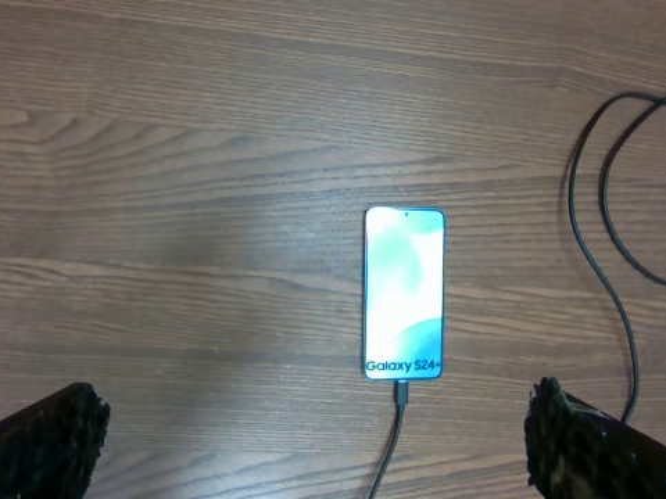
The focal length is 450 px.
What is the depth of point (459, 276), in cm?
43.1
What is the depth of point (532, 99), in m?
0.441
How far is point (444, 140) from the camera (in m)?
0.428
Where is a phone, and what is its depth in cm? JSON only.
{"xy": [401, 229], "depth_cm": 41.5}
